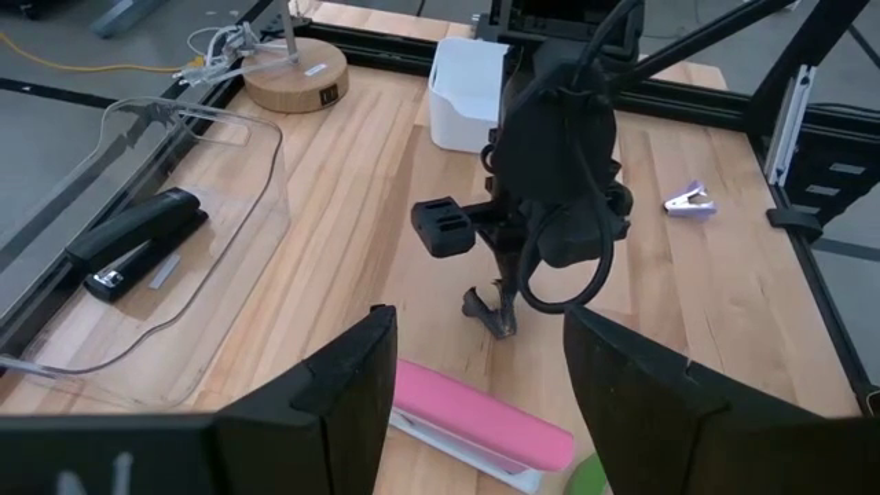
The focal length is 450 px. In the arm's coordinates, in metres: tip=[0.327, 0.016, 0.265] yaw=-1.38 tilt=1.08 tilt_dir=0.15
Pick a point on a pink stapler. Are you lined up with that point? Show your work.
Pink stapler: pixel (469, 425)
Going straight down, the gripper lands: below the image
Gap right in the image ≈ 0.023 m
Gap up in the image ≈ 0.053 m
Image right, in the arm's axes = (cos(yaw), sin(yaw)) = (cos(-1.38), sin(-1.38)) = (0.190, -0.982)
Image up, in the arm's axes = (-sin(yaw), cos(yaw)) = (0.982, 0.190)
Move = gap right * image right + gap up * image up = 0.023 * (0.190, -0.982) + 0.053 * (0.982, 0.190) = (0.056, -0.013) m
Target = tip + move = (0.327, 0.016) + (0.056, -0.013) = (0.383, 0.003) m
Length of the move = sqrt(0.056^2 + (-0.013)^2) = 0.057 m
Lined up (within 0.02 m)? 0.057 >= 0.02, so no
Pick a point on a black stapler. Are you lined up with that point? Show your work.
Black stapler: pixel (154, 226)
Going straight down, the gripper lands: below the image
Gap right in the image ≈ -0.264 m
Gap up in the image ≈ 0.232 m
Image right, in the arm's axes = (cos(yaw), sin(yaw)) = (cos(-1.38), sin(-1.38)) = (0.190, -0.982)
Image up, in the arm's axes = (-sin(yaw), cos(yaw)) = (0.982, 0.190)
Move = gap right * image right + gap up * image up = -0.264 * (0.190, -0.982) + 0.232 * (0.982, 0.190) = (0.178, 0.303) m
Target = tip + move = (0.327, 0.016) + (0.178, 0.303) = (0.505, 0.319) m
Length of the move = sqrt(0.178^2 + 0.303^2) = 0.351 m
Lined up (within 0.02 m)? 0.351 >= 0.02, so no
